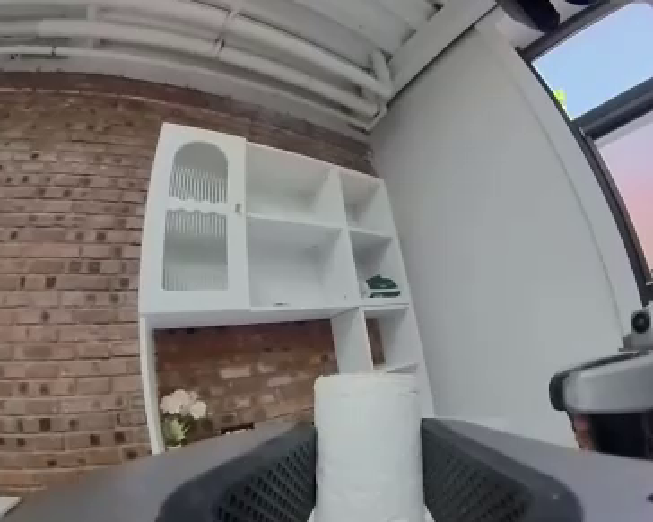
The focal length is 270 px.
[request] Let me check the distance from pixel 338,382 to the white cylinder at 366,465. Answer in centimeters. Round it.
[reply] 3 centimetres.
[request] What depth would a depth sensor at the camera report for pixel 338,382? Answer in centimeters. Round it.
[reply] 10 centimetres.
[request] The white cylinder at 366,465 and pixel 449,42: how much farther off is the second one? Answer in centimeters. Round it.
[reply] 130 centimetres.
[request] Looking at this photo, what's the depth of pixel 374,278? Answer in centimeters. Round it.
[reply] 121 centimetres.
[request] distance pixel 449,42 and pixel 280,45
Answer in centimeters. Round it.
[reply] 105 centimetres.
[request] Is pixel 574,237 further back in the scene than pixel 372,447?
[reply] Yes.
